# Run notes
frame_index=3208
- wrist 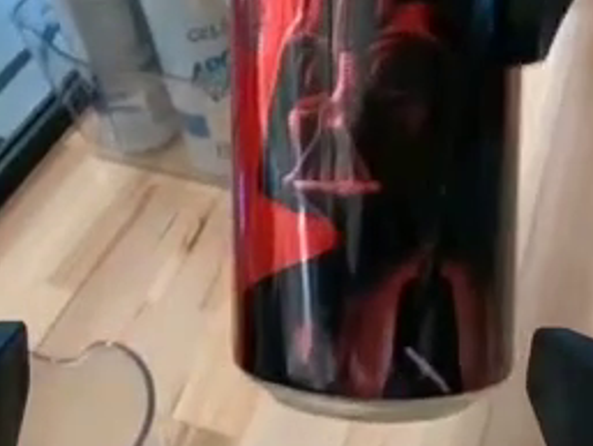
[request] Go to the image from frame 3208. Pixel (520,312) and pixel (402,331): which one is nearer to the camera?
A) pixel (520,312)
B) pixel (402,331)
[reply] B
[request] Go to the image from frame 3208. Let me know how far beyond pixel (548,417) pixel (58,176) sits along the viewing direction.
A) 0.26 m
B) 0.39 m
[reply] B
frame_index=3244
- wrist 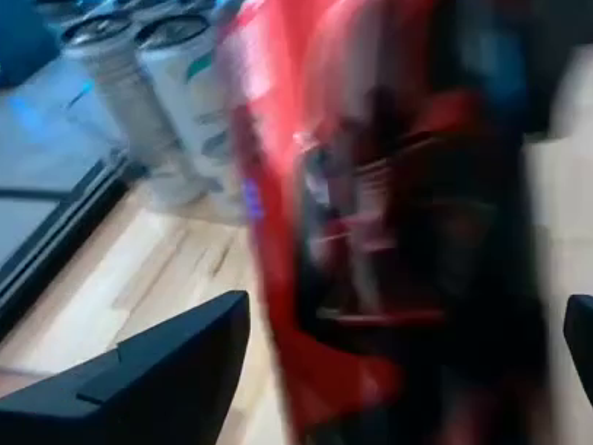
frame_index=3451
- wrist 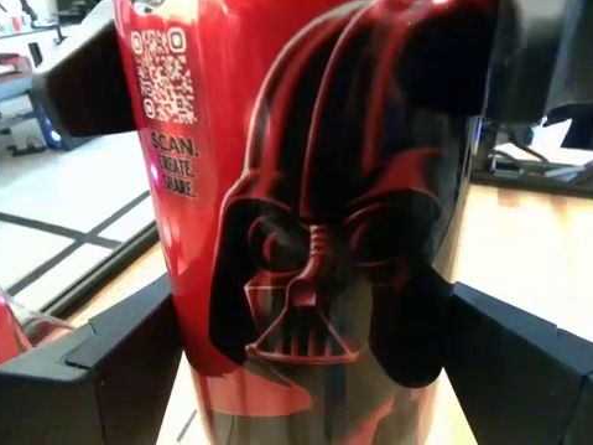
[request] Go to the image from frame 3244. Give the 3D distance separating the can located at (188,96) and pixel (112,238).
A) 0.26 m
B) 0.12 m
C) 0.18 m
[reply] C
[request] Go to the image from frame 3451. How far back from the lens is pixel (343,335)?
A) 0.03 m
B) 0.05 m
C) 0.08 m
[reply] C
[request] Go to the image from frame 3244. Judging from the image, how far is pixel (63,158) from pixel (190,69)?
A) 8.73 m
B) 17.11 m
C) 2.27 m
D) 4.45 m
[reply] C
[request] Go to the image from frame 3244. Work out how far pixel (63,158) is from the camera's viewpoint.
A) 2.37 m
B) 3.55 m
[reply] A
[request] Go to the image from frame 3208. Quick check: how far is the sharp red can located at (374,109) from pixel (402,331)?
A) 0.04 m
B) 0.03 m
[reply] A
